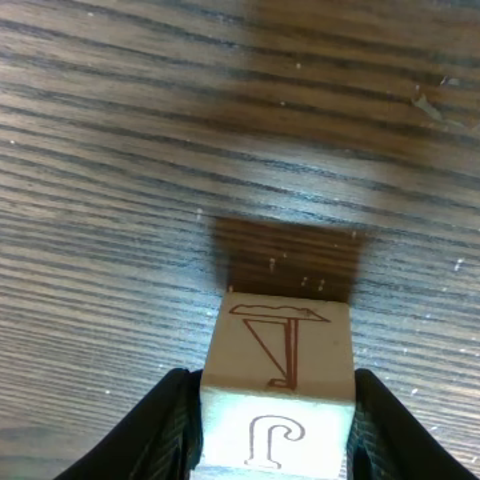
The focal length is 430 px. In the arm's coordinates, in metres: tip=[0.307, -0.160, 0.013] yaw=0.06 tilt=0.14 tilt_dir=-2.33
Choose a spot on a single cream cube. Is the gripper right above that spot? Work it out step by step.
Single cream cube: at (279, 350)
Going straight down, the gripper lands at: (255, 394)
Offset right in the picture: about 0.005 m
Offset up in the picture: about 0.011 m
Picture right, in the arm's axes = (cos(yaw), sin(yaw)) = (cos(0.06), sin(0.06)) = (0.998, 0.060)
Picture up, in the arm's axes = (-sin(yaw), cos(yaw)) = (-0.060, 0.998)
Move = offset right * picture right + offset up * picture up = 0.005 * (0.998, 0.060) + 0.011 * (-0.060, 0.998) = (0.004, 0.011) m
New position = tip + move = (0.307, -0.160) + (0.004, 0.011) = (0.311, -0.149) m
Length of the move = sqrt(0.004^2 + 0.011^2) = 0.012 m
Lined up (within 0.02 m)? 0.012 < 0.02, so yes
